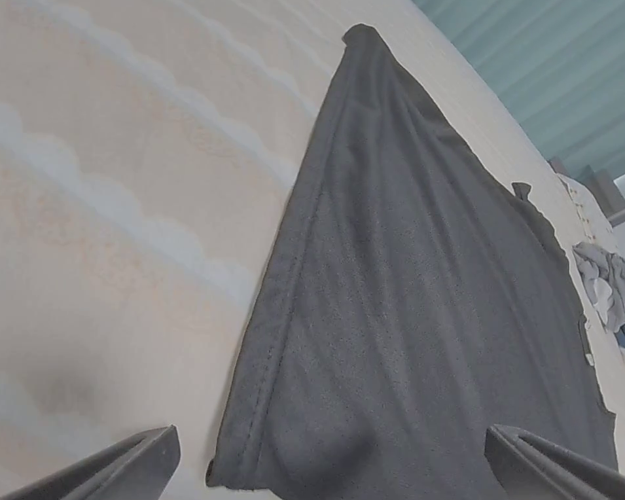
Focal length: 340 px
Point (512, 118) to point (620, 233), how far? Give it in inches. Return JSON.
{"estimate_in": 40.7}

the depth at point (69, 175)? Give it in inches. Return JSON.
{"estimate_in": 4.4}

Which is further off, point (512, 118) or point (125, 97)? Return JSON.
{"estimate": "point (512, 118)"}

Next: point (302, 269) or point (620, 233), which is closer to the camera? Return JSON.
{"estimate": "point (302, 269)"}

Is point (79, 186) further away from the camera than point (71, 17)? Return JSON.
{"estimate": false}

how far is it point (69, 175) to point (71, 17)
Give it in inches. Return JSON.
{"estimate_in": 4.2}

